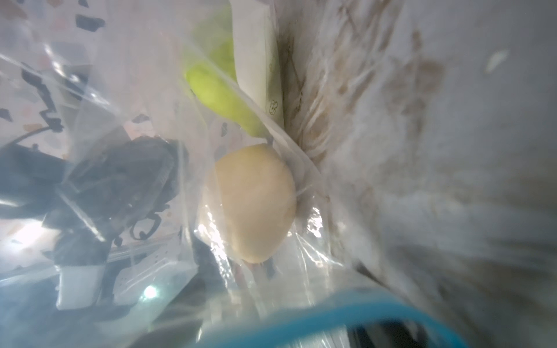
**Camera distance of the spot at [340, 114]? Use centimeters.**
About 8.5 centimeters from the camera.

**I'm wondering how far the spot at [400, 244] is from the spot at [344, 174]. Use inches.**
roughly 1.3 inches

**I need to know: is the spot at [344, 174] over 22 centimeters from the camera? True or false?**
False

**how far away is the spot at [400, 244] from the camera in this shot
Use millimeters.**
About 64 millimeters.

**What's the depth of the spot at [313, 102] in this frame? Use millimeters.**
Approximately 107 millimeters.

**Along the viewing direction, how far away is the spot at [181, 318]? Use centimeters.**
6.9 centimeters or so.

